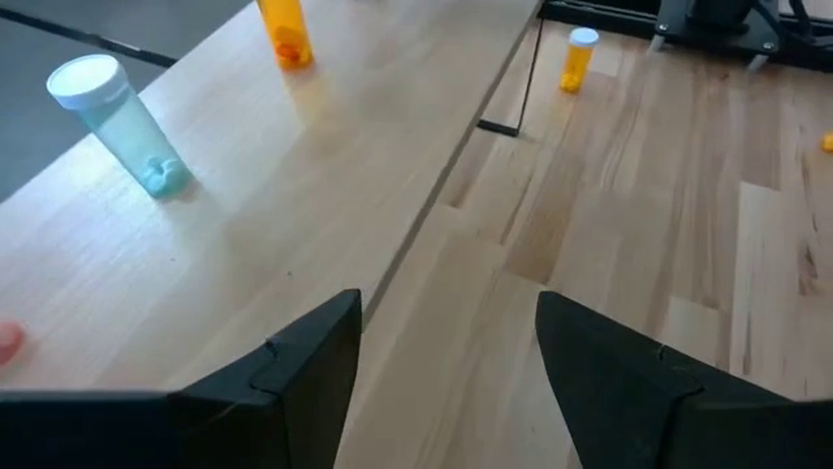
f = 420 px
Query: Suppose the white cap at (87, 82) and the orange bottle at (290, 34) swapped positions. From the camera's view, which side of the white cap at (87, 82) would the orange bottle at (290, 34) sit on, left or right?
Result: left
Query: Rotate the picture 270 degrees clockwise. Does the white cap at (87, 82) end up below or above the orange bottle at (290, 34)?
Result: below
Query: When rendering a z-buffer whose values increase with distance from the camera, which has the larger value, the white cap at (87, 82) or the orange bottle at (290, 34)?
Result: the orange bottle
